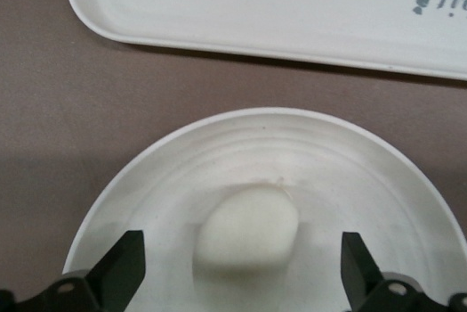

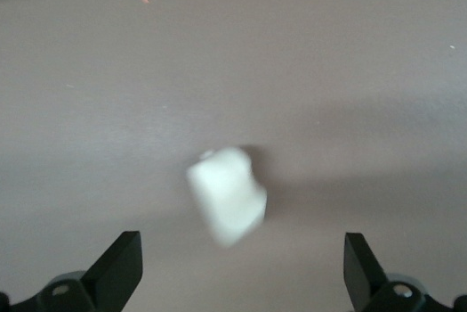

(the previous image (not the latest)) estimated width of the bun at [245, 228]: 2 inches
